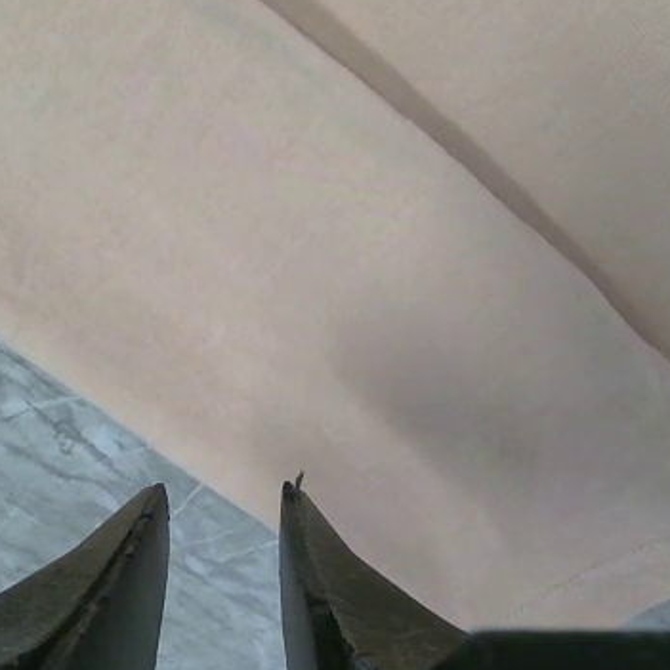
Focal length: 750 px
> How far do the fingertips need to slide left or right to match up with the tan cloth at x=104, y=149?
30 mm to the left
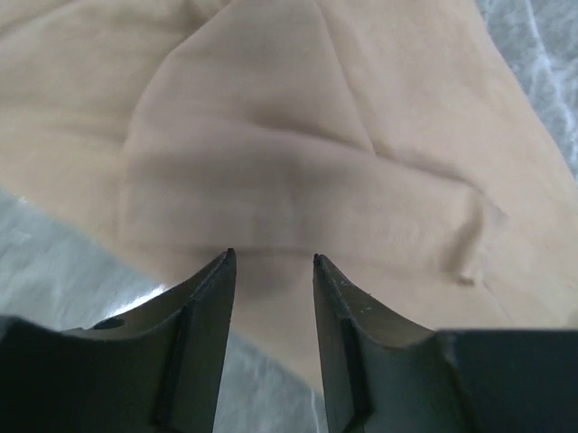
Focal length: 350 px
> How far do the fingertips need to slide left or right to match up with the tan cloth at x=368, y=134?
46 mm to the right
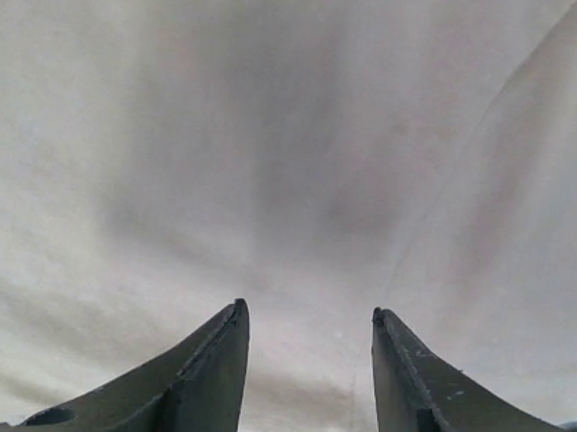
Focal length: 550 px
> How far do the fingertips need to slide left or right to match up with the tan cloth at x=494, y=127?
55 mm to the right
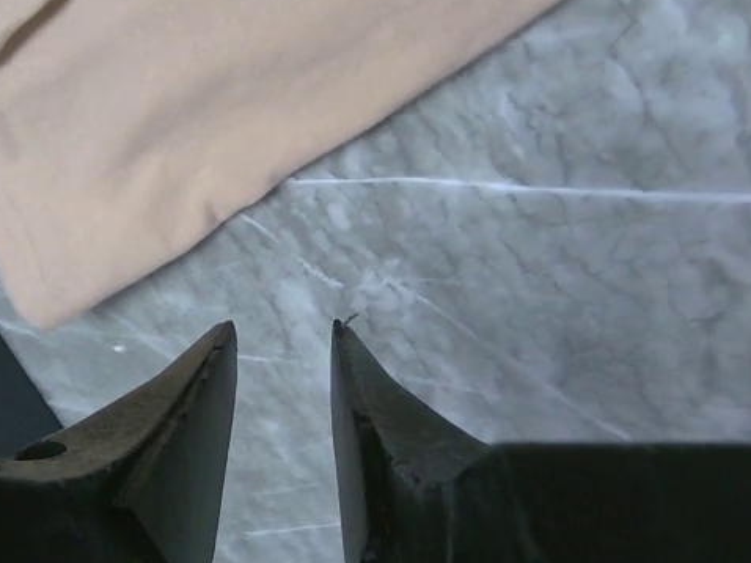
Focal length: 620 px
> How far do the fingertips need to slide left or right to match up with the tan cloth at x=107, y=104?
66 mm to the left
